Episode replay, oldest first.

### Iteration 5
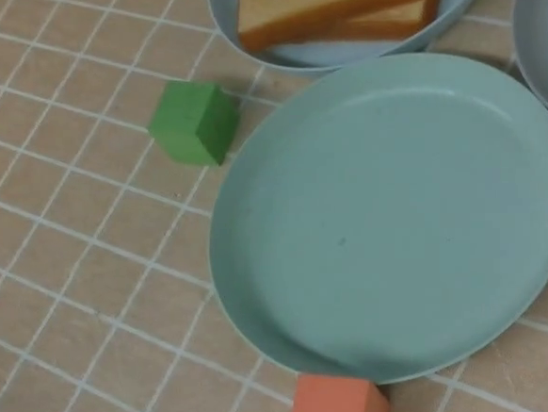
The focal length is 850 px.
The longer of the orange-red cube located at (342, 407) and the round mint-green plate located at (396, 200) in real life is the round mint-green plate.
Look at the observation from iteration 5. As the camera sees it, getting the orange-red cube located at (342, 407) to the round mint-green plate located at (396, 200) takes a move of 1 inch to the right, 4 inches up and 3 inches forward.

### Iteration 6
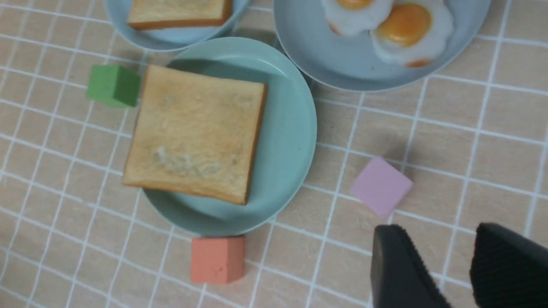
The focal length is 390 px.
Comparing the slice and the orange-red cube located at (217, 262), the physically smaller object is the orange-red cube.
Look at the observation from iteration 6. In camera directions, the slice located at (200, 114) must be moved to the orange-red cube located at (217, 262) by 1 inch to the right, 5 inches down and 1 inch back.
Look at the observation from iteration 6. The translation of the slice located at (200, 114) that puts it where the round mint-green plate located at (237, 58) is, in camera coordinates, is 1 inch to the right, 2 inches up and 1 inch forward.
